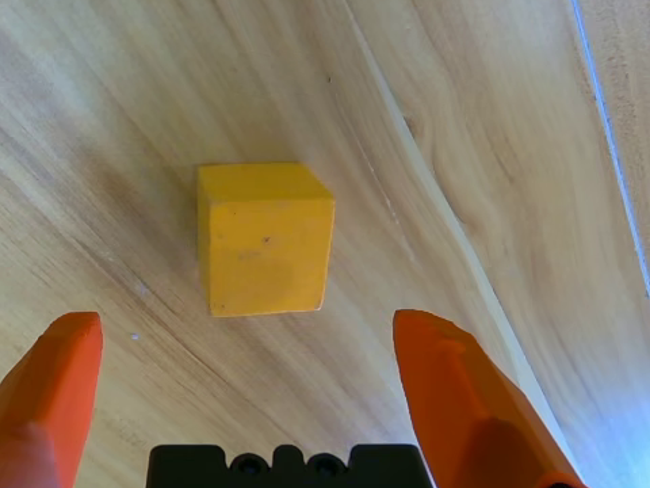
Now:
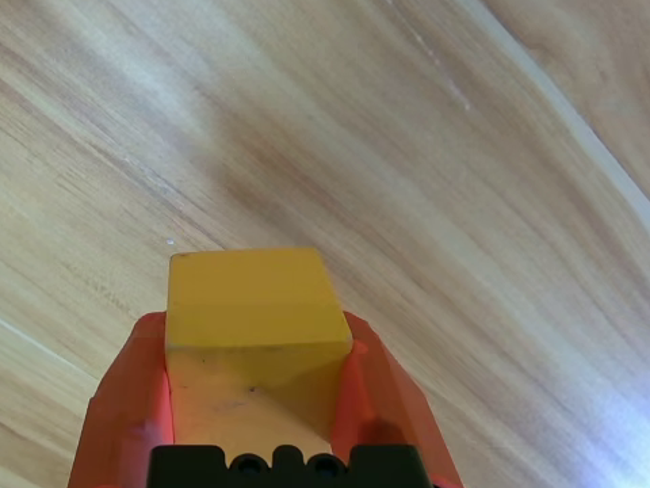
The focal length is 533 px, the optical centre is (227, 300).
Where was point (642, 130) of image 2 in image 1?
[522, 292]
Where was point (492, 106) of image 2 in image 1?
[429, 260]
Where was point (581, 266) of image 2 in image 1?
hidden
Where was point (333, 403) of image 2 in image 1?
out of view
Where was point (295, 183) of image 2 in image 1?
hidden
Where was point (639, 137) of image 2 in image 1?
[520, 297]
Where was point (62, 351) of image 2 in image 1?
out of view
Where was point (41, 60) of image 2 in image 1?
[44, 155]
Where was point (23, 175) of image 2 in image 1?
out of view
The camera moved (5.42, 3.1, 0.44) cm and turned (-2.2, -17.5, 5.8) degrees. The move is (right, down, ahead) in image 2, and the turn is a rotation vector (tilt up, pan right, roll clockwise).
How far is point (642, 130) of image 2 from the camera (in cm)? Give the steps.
Same point in image 1: (522, 292)
Lens distortion: too large to triangulate
Depth ≈ 18.6 cm
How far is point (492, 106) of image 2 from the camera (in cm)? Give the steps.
Same point in image 1: (429, 260)
Lens distortion: small
With the camera's turn undone = (429, 260) rotated by (2.2, 17.5, -5.8) degrees = (641, 196)
Disparity in x = 641 - 492 = 149 px
Pixels from centre = 641 - 227 = 414 px
Depth = (focal length * move right - pixels from centre * move ahead) / disparity = (533 * 5.42 - 414 * 0.44) / 149 = (2888.86 - 182.16) / 149 = 2706.7 / 149 = 18.2 cm
